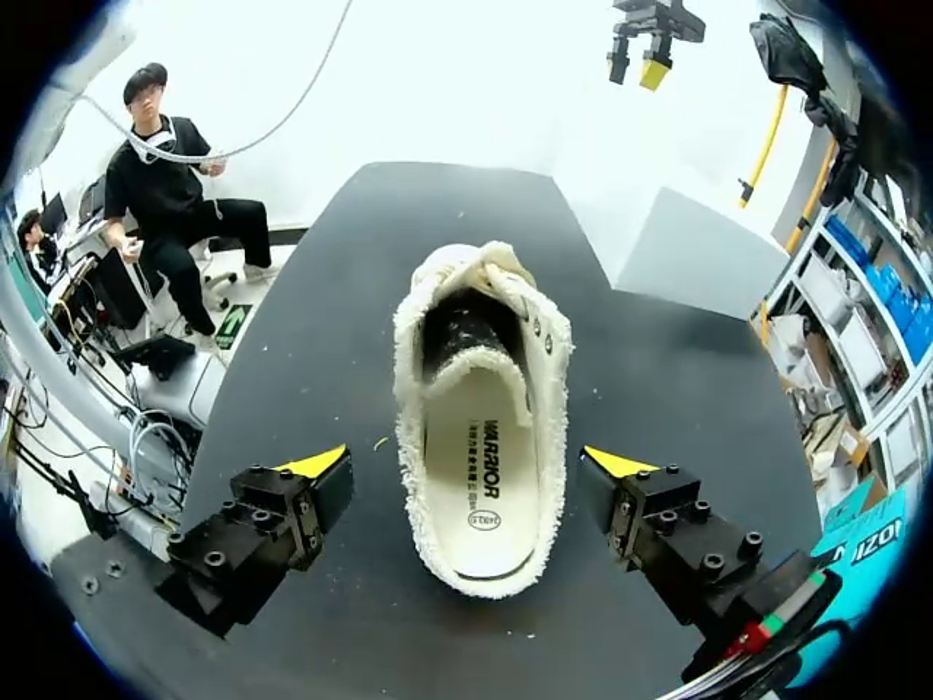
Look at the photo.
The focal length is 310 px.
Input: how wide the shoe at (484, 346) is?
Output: Roughly 76 millimetres.
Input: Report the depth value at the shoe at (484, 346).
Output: Roughly 140 millimetres.
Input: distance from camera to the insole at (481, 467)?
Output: Roughly 164 millimetres.
